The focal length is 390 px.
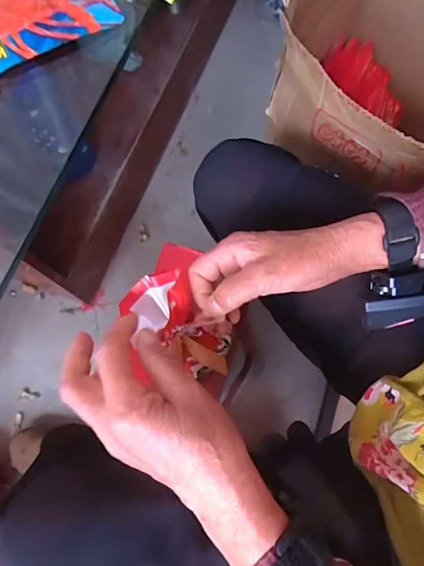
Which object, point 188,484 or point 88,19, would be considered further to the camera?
point 88,19

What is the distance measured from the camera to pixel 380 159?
1.527ft

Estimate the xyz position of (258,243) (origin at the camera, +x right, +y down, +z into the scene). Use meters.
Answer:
(0.040, -0.026, 0.310)

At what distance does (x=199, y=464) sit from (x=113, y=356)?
0.087m

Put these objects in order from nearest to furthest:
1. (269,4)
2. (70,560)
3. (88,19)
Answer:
(70,560) < (88,19) < (269,4)

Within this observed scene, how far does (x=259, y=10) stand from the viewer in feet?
3.018

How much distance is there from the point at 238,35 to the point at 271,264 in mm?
805

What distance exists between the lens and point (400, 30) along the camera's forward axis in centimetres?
71.4

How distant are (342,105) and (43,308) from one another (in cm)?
65.0

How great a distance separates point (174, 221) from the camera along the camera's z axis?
0.861m

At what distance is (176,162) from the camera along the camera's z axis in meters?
0.883

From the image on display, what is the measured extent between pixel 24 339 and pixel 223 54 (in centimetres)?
73.5

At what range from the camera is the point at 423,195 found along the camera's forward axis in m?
0.298

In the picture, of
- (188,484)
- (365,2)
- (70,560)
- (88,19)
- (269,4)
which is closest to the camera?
(188,484)

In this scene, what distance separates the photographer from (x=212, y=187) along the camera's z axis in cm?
42.8

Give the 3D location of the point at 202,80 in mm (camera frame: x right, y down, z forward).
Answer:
(-9, -432, 931)

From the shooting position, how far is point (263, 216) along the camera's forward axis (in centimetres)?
42.2

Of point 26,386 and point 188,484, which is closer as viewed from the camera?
point 188,484

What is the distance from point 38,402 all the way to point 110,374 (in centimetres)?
60.1

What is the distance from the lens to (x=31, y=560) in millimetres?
251

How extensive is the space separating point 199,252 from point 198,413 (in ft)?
1.041

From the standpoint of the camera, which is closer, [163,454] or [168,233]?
[163,454]

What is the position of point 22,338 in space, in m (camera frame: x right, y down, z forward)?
(-0.361, 0.122, 0.795)
